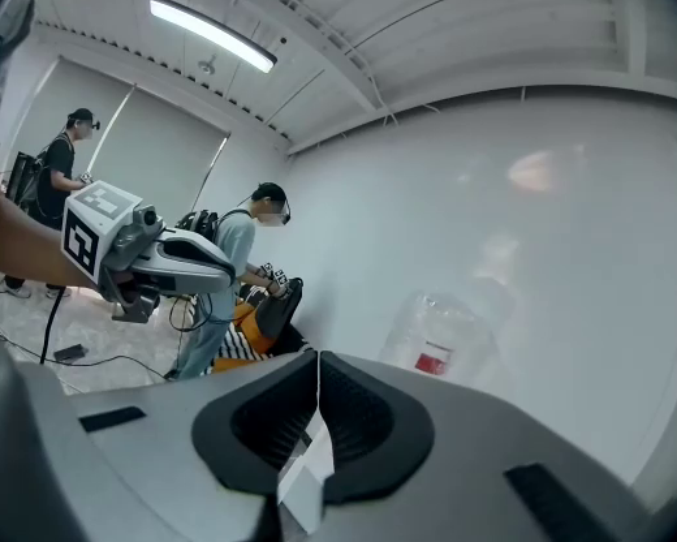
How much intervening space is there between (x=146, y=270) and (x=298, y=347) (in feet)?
4.335

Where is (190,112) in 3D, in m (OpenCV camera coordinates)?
(-1.862, -2.032, 1.673)

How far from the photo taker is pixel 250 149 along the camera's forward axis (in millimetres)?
2306

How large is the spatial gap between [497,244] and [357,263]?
81.6 cm

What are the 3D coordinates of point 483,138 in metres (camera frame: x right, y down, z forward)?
(0.840, -0.732, 0.853)

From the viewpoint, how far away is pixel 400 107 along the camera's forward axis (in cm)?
119.3

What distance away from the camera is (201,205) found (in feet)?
6.970

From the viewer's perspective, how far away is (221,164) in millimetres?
2154

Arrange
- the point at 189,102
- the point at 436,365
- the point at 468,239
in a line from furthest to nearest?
the point at 189,102 → the point at 468,239 → the point at 436,365

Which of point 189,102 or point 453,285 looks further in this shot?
point 189,102

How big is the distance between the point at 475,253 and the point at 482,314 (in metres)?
0.273

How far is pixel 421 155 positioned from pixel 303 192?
135.5 centimetres

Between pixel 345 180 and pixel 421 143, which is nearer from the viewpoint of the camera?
pixel 421 143

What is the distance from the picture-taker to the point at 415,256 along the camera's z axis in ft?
3.407

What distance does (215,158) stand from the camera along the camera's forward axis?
209.9cm

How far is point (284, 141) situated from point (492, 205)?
9.186 feet

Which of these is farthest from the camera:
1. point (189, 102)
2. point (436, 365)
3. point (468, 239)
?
point (189, 102)

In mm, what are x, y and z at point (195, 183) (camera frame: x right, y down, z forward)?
(-1856, -1149, 2056)

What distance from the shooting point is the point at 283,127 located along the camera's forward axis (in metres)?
2.233

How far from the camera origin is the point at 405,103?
3.736 ft

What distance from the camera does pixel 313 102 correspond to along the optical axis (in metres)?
1.633

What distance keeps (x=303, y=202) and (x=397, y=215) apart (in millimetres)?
1201

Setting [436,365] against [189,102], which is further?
[189,102]
